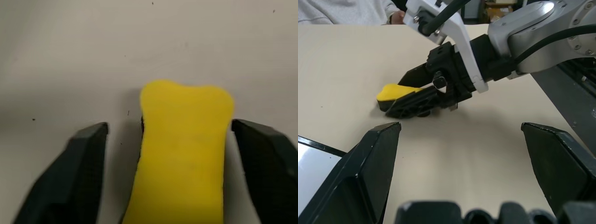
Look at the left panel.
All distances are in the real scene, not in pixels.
**Determine the distance from the spot at pixel (190, 93) to the spot at pixel (79, 111).**
5.1 centimetres

**Determine the distance from the small yellow oblong eraser at (181, 167) to the spot at pixel (239, 128).**
3.2 centimetres

**Determine the distance from the spot at pixel (191, 106) to the spot at pixel (114, 78).**
4.4 centimetres

